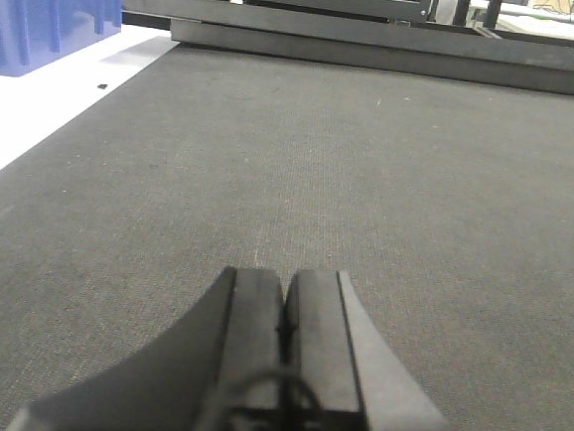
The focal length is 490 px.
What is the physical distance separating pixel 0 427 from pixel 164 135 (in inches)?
14.82

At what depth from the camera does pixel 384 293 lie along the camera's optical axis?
1.113ft

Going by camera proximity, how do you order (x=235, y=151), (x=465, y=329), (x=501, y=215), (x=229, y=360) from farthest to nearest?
(x=235, y=151) → (x=501, y=215) → (x=465, y=329) → (x=229, y=360)

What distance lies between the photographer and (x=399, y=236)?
412mm

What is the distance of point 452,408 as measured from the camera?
0.26 meters

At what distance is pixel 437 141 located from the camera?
0.64m

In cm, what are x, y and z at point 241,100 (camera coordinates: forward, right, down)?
(70.5, -6.6, -16.7)

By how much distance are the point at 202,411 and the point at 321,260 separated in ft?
1.01

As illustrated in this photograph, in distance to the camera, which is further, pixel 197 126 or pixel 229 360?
pixel 197 126

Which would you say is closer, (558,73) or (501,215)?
(501,215)

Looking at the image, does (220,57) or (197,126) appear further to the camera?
(220,57)

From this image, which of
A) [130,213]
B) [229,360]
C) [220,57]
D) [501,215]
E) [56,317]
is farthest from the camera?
[220,57]

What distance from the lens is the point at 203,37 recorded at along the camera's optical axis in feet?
3.79

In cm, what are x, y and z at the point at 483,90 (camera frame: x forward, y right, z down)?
(100.4, 39.8, -25.4)

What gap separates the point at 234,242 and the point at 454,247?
181 millimetres

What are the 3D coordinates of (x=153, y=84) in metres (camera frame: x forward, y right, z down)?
(0.741, -0.204, -0.200)

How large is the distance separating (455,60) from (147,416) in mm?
1209

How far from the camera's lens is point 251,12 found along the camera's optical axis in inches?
45.04

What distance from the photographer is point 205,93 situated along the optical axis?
70.7 centimetres

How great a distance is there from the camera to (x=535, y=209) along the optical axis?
497 mm

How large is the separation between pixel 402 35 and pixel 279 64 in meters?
0.32

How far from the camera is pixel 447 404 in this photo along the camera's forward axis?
0.862ft

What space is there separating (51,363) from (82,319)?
3.5 cm
